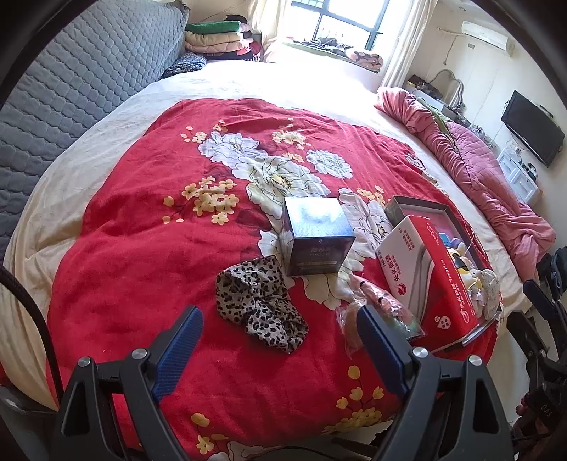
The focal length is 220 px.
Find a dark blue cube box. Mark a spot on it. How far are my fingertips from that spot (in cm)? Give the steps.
Where the fingertips would meet: pixel (281, 305), depth ≈ 13.1 cm
Dark blue cube box: pixel (317, 236), depth ≈ 23.3 cm
Forward = object depth - fingertip depth = 23.3 - 13.1 = 10.2 cm
Right of the fingertips ≈ 3.9 cm
Down from the fingertips ≈ -4.8 cm
Distance = √(forward² + right² + down²) = √(10.2² + 3.9² + (-4.8)²) = 11.9 cm
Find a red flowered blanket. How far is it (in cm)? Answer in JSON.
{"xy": [142, 248], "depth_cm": 22.9}
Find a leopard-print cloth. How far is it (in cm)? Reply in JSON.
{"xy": [259, 305], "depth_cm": 21.8}
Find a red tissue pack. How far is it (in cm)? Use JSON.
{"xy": [425, 270], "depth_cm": 22.4}
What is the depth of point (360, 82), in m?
2.20
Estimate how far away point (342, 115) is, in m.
0.70
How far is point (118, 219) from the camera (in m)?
0.25
